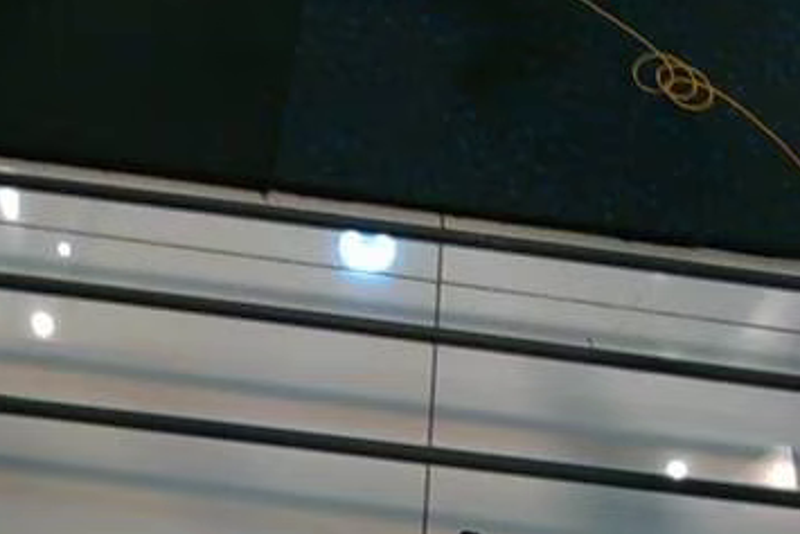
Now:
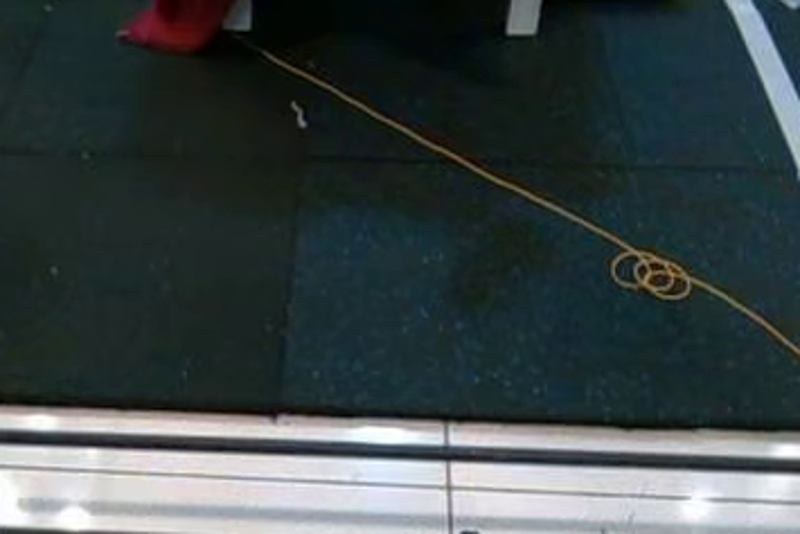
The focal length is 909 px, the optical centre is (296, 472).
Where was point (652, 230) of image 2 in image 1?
[681, 33]
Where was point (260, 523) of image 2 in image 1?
[246, 295]
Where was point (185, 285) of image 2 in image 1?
[180, 42]
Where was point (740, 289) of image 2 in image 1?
[763, 106]
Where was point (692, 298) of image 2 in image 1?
[713, 110]
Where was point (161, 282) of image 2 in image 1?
[153, 36]
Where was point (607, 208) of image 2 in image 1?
[637, 4]
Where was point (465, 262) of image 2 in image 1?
[480, 47]
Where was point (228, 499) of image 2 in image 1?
[211, 272]
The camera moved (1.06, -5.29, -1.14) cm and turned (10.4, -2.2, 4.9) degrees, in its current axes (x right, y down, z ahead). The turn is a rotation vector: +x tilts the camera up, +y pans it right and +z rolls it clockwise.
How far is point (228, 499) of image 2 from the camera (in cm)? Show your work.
In image 1: (211, 272)
Lens distortion: small
With the camera's turn undone = (211, 272) rotated by (-10.4, 2.2, -4.9) degrees = (238, 447)
Disparity in y = 447 - 499 = -52 px
Pixels from centre = 447 - 472 = -25 px
Depth = (focal length × move down - pixels from centre × move ahead) / disparity = (909 × (-5.29) - (-25) × (-1.14)) / (-52) = (-4808.61 - 28.5) / (-52) = -4837.11 / (-52) = 93.0 cm
